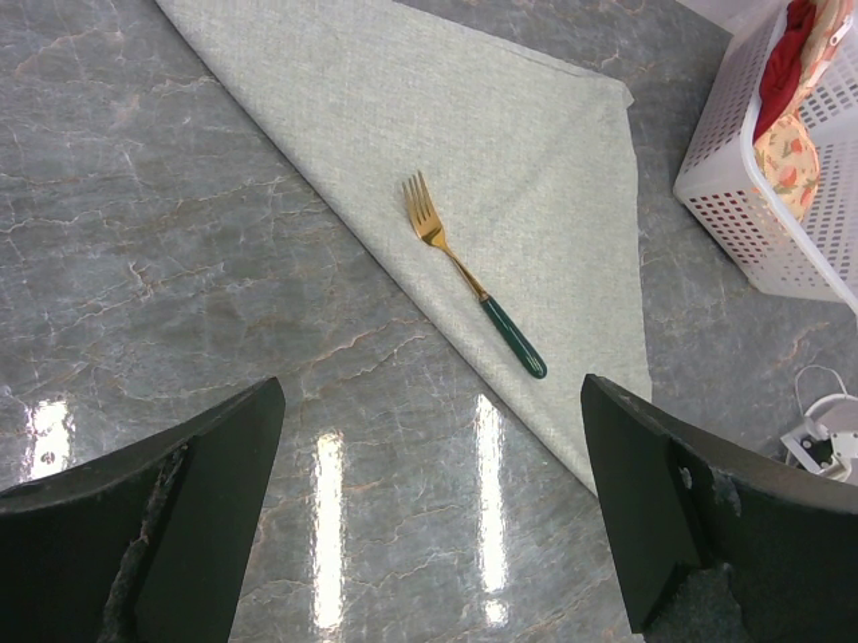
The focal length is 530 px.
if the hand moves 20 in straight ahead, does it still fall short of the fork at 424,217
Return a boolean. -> false
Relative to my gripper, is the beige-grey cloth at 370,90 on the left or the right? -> My answer: left.
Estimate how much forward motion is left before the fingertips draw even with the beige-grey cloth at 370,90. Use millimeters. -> About 297 mm.
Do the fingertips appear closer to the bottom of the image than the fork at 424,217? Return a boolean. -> True.
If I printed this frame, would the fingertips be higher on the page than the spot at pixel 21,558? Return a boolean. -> True.
